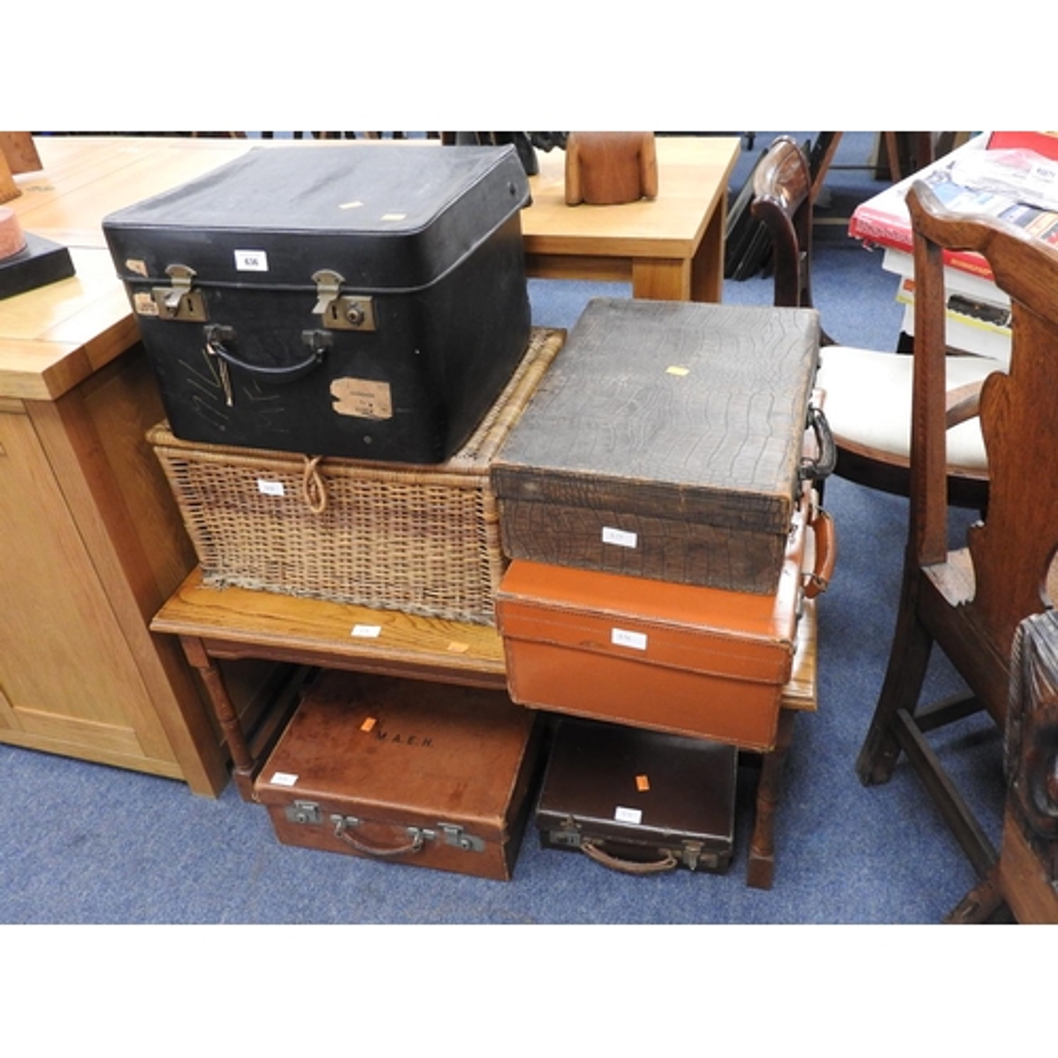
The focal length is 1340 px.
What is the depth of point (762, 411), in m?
1.748
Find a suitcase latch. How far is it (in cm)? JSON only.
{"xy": [341, 303], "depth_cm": 168.3}
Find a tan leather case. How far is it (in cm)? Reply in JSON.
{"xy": [652, 648], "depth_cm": 172.8}
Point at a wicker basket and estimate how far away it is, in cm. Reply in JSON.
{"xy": [356, 515], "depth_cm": 191.3}
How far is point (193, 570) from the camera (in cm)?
214.2
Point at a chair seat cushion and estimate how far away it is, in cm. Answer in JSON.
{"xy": [889, 400], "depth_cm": 232.9}
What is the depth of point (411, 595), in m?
1.995
